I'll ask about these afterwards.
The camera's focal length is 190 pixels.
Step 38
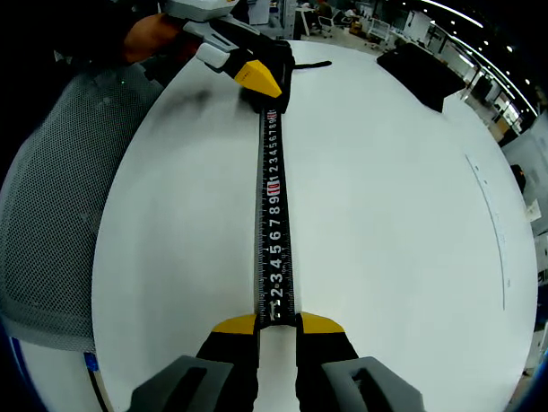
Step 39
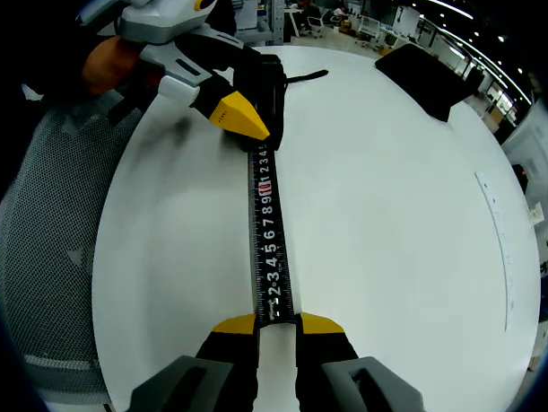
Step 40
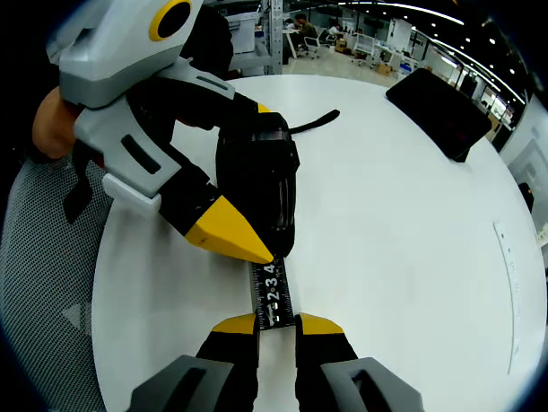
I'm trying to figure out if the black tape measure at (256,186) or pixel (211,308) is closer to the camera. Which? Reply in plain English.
Between pixel (211,308) and the black tape measure at (256,186), the nearer to the camera turns out to be the black tape measure at (256,186).
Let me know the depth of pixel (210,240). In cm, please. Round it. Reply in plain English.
The scene depth at pixel (210,240) is 9 centimetres.
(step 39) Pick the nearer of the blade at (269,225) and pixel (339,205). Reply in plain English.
Comparing the blade at (269,225) and pixel (339,205), the smaller distance from the camera belongs to the blade at (269,225).
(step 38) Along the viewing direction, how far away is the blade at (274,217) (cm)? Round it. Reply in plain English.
Seen from the camera, the blade at (274,217) lies at a depth of 14 centimetres.
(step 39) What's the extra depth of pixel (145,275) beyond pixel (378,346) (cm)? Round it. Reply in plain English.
The difference in camera distance, pixel (145,275) minus pixel (378,346), is 3 centimetres.
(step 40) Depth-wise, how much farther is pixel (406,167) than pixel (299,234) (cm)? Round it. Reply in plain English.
Along the optical axis, pixel (406,167) lies beyond pixel (299,234) by 4 centimetres.
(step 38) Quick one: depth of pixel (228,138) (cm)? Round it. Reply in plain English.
Pixel (228,138) is at a depth of 19 centimetres.
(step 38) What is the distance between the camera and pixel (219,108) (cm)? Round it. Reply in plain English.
Pixel (219,108) sits 22 centimetres from the camera.
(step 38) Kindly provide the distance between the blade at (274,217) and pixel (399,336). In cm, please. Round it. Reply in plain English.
distance from the blade at (274,217) to pixel (399,336) is roughly 15 centimetres
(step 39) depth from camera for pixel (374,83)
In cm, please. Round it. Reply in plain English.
From the look of it, pixel (374,83) is 27 centimetres from the camera.
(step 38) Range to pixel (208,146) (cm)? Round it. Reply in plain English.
From the look of it, pixel (208,146) is 19 centimetres from the camera.
